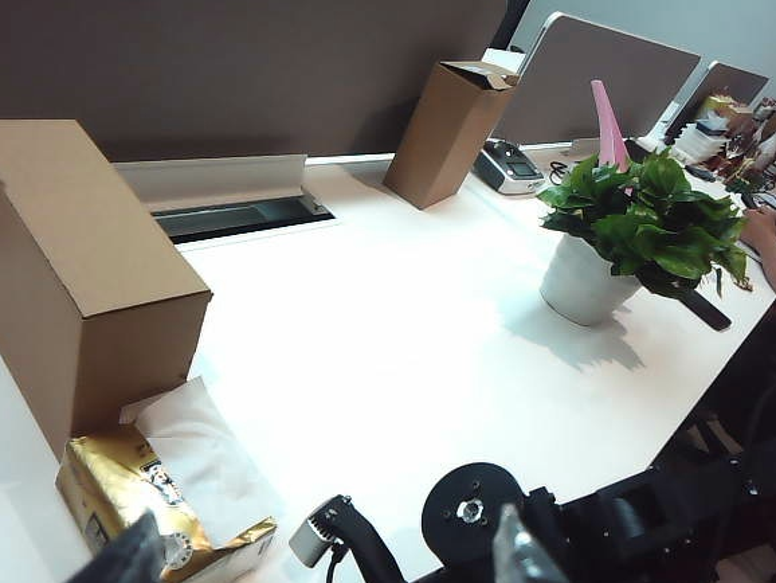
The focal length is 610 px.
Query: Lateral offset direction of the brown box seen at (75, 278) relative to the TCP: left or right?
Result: left
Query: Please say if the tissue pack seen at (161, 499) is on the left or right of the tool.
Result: left
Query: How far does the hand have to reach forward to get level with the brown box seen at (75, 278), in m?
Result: about 0.288 m
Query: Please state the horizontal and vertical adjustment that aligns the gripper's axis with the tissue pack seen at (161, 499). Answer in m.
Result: left 0.150 m, down 0.253 m
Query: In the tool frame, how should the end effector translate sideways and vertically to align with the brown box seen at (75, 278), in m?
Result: left 0.198 m, down 0.107 m
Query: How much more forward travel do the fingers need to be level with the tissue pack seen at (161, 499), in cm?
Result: about 23.6 cm
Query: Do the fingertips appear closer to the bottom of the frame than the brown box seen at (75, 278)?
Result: yes
